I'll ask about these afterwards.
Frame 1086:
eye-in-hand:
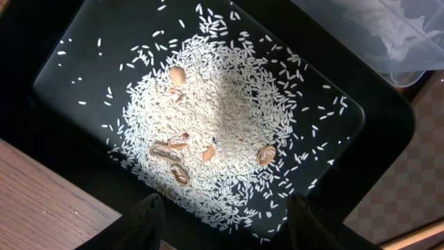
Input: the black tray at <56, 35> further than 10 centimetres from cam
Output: yes
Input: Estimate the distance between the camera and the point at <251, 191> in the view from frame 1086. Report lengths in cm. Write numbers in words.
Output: twenty centimetres
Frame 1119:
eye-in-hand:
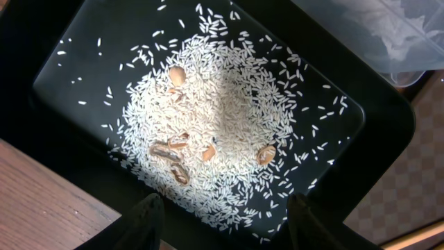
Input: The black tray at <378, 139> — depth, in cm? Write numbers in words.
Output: eighteen centimetres
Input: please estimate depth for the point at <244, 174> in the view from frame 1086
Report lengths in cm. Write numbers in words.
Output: twenty centimetres
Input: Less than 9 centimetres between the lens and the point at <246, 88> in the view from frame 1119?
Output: no
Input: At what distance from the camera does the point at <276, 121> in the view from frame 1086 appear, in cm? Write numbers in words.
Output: nineteen centimetres
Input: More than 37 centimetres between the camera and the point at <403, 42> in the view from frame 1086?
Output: no
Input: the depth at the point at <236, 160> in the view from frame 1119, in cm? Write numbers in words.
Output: nineteen centimetres
